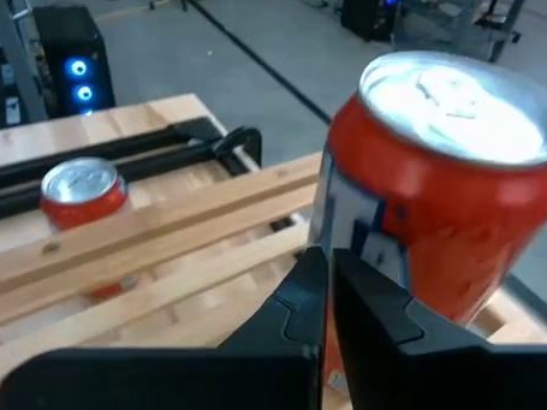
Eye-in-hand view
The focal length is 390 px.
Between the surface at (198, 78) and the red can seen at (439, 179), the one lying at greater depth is the surface at (198, 78).
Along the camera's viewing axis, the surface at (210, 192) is 25.1 cm out.
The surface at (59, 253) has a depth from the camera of 21.1 cm.
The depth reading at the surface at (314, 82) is 262.1 cm.
